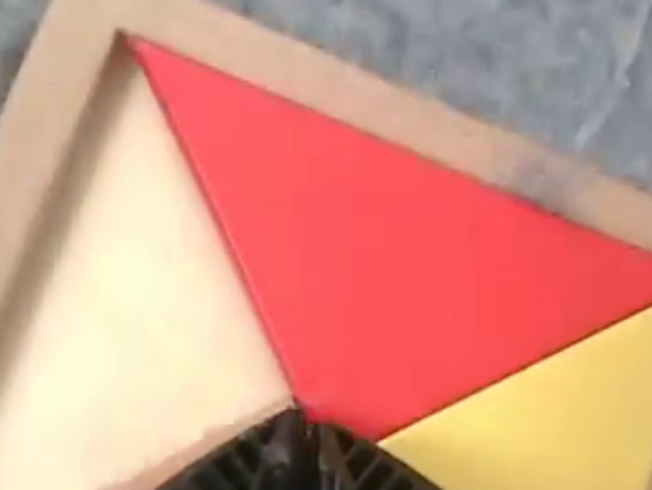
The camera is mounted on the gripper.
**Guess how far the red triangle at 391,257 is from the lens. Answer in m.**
Approximately 0.129 m

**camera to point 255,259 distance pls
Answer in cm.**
Approximately 12.6 cm

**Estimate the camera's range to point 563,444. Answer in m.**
Approximately 0.129 m

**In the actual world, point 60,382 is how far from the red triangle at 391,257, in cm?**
Approximately 5.3 cm

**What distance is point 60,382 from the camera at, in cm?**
Approximately 12.7 cm

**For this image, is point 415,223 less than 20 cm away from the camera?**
Yep

